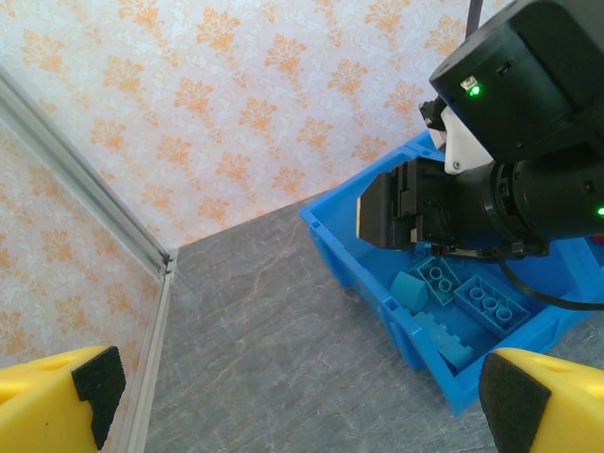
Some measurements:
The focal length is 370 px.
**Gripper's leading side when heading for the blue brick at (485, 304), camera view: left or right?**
Right

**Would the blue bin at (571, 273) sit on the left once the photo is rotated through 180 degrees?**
Yes

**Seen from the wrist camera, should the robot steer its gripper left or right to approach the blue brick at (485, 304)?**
Right

